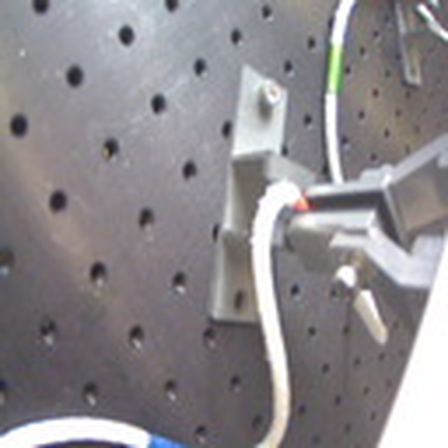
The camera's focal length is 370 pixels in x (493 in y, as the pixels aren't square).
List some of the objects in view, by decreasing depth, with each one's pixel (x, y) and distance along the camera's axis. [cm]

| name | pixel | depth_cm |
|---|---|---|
| white cable | [334, 99] | 19.4 |
| gray metal bracket | [253, 162] | 14.6 |

